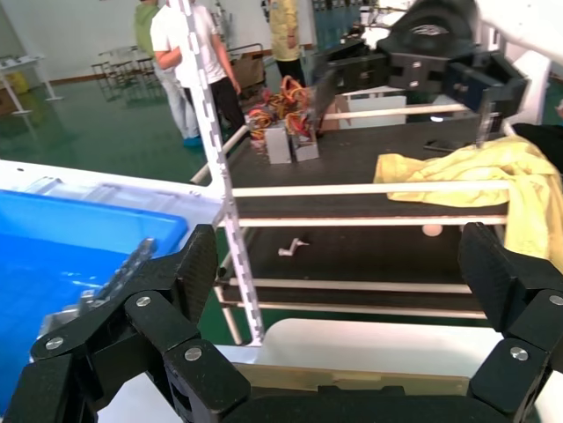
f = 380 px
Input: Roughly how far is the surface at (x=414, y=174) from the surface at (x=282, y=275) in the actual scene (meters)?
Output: 0.665
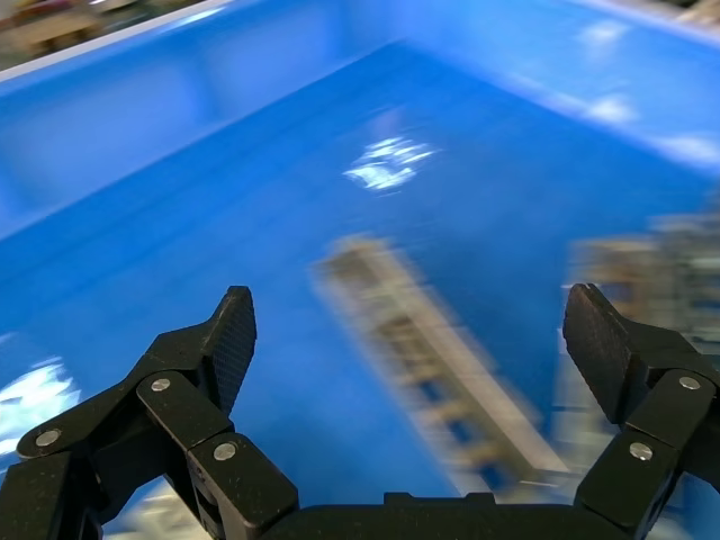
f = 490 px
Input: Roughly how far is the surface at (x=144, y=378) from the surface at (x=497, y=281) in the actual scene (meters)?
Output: 0.189
